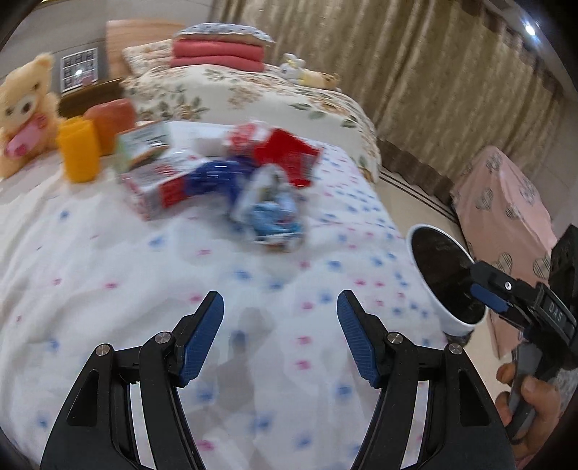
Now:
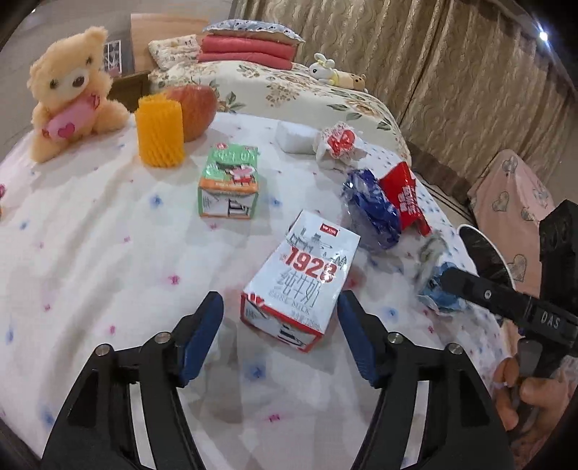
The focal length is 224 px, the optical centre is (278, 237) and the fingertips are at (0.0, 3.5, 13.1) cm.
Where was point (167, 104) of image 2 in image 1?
[82, 125]
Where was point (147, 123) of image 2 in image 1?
[64, 145]
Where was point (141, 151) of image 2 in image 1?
[65, 169]
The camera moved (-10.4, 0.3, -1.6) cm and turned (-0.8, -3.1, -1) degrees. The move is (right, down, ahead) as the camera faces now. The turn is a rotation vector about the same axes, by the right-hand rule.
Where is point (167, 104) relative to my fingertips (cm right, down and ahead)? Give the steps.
In image 1: (82, 125)
Lens distortion: too large to triangulate
Depth ≈ 18.0 cm
Right of the camera ≈ -11.5 cm
Down from the camera ≈ -13.7 cm
Offset = (right, down, depth) - fingertips = (-11.5, -13.7, 18.0) - (0.0, 3.5, 13.1) = (-11.5, -17.2, 4.9) cm
Would closing now pinch that exact spot? no
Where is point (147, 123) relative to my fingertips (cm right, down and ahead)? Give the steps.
In image 1: (64, 145)
Lens distortion: too large to triangulate
Depth ≈ 17.5 cm
Right of the camera ≈ -13.2 cm
Down from the camera ≈ -11.5 cm
Offset = (right, down, depth) - fingertips = (-13.2, -11.5, 17.5) - (0.0, 3.5, 13.1) = (-13.2, -15.0, 4.4) cm
Would closing now pinch that exact spot? no
